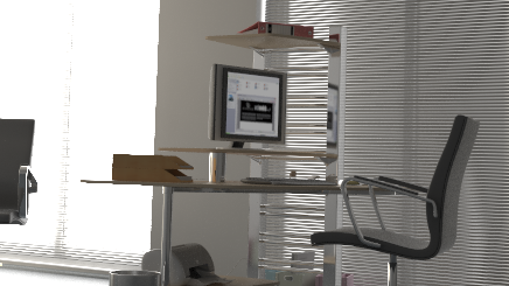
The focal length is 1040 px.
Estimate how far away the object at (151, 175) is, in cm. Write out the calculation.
Edges: (112, 173), (191, 178)
True span ≈ 35.1 cm
Span in the image = √((191 − 112)² + (178 − 173)²) = 79 px
Depth = focal length × true span ÷ span in the image = 1040 × 35.1 ÷ 79 = 462.1 cm
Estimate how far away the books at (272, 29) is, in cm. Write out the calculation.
Edges: (238, 32), (313, 36)
True span ≈ 39.4 cm
Span in the image = √((313 − 238)² + (36 − 32)²) = 75 px
Depth = focal length × true span ÷ span in the image = 1040 × 39.4 ÷ 75 = 546.3 cm
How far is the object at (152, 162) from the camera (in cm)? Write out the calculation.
Edges: (112, 164), (191, 165)
True span ≈ 34.8 cm
Span in the image = √((191 − 112)² + (165 − 164)²) = 79 px
Depth = focal length × true span ÷ span in the image = 1040 × 34.8 ÷ 79 = 458.1 cm
